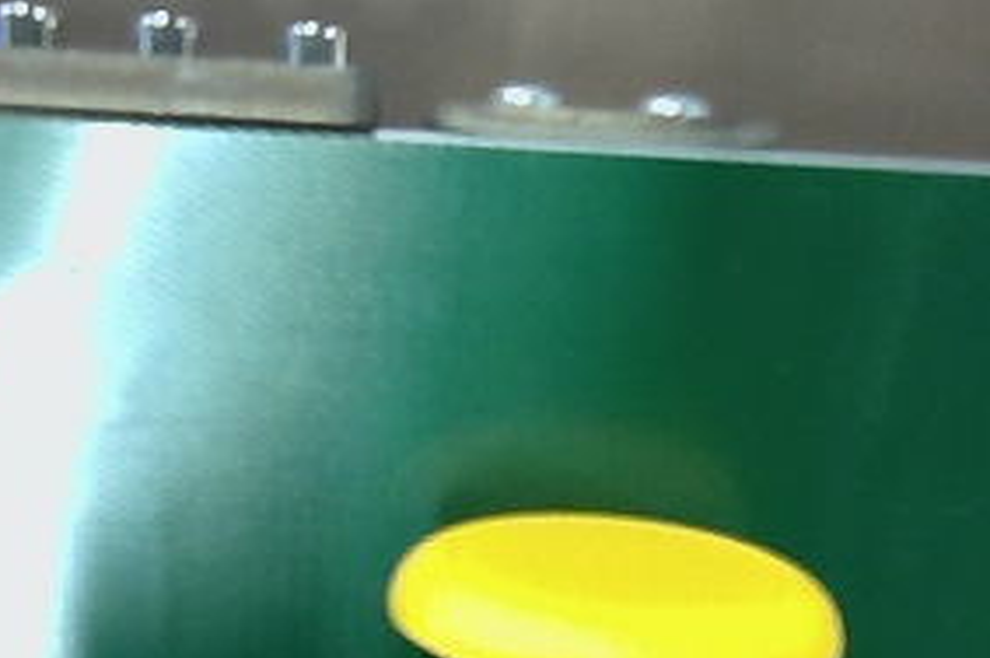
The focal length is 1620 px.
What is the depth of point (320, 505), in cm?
16.5
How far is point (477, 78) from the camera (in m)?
0.22
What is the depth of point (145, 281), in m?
0.16
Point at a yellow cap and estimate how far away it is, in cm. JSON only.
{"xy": [627, 631], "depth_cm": 14.9}
